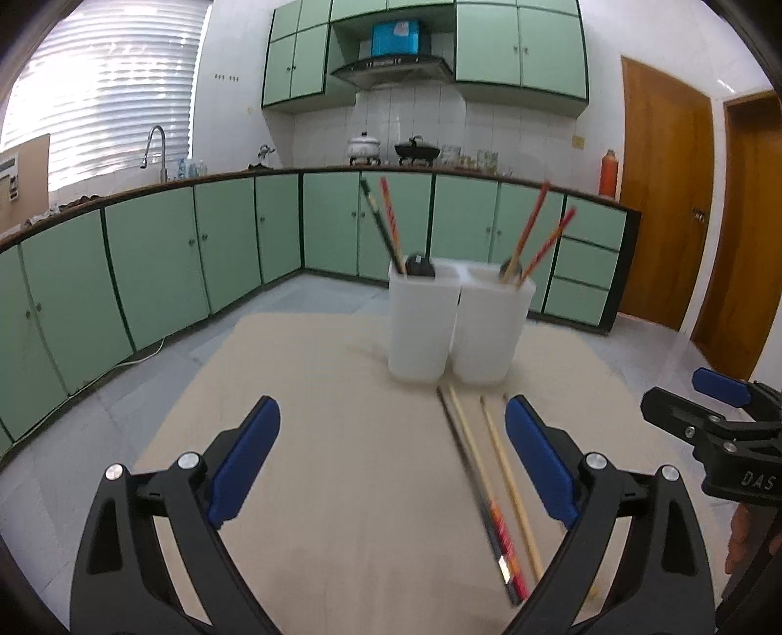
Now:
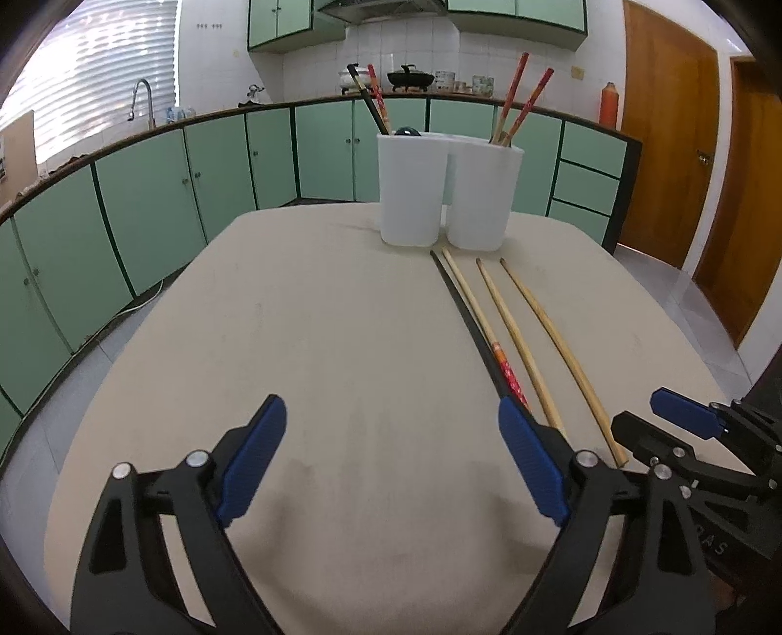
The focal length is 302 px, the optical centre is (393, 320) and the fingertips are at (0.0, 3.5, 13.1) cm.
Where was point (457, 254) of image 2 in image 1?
[462, 391]
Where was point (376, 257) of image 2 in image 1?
[382, 394]
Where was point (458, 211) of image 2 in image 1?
[466, 349]
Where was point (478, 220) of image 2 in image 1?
[485, 355]
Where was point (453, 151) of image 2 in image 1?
[464, 292]
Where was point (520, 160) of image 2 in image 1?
[530, 296]
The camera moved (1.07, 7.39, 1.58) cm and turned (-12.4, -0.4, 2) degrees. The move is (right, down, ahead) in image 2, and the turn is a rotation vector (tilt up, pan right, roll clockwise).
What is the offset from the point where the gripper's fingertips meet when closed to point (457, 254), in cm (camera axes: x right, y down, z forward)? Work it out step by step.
Match in image 1: (462, 391)
Lens distortion: too large to triangulate
Depth by eye: about 30.7 cm
Right of the camera: about 6.7 cm
Down from the camera: about -7.0 cm
Offset = (right, down, depth) - fingertips = (6.7, -7.0, 30.7) - (0.0, 3.5, 13.1) = (6.7, -10.5, 17.6) cm
Would the fingertips close on that exact spot? no
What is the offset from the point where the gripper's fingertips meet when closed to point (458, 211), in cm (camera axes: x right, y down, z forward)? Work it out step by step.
Match in image 1: (466, 349)
Lens distortion: too large to triangulate
Depth by eye: about 29.5 cm
Right of the camera: about 6.8 cm
Down from the camera: about -11.5 cm
Offset = (right, down, depth) - fingertips = (6.8, -11.5, 29.5) - (0.0, 3.5, 13.1) = (6.8, -15.0, 16.4) cm
Would the fingertips close on that exact spot? no
